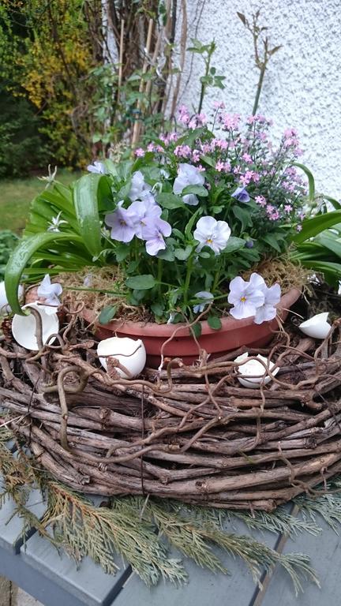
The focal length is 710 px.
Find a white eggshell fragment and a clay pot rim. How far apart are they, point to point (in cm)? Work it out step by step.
White eggshell fragment: pixel (123, 354), depth ≈ 76.4 cm
Clay pot rim: pixel (182, 327), depth ≈ 76.8 cm
Difference across the image ≈ 7.0 cm
Depth difference = 76.8 − 76.4 = 0.4 cm
Straight-line distance = √(difference across the image² + depth difference²) = √(7.0² + 0.4²) = 7.0 cm
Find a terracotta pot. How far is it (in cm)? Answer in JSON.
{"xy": [186, 340], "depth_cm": 80.1}
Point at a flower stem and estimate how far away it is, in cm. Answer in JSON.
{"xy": [188, 278], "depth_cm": 78.0}
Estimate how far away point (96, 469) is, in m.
0.744
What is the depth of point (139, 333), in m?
0.798
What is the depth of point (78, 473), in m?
0.756
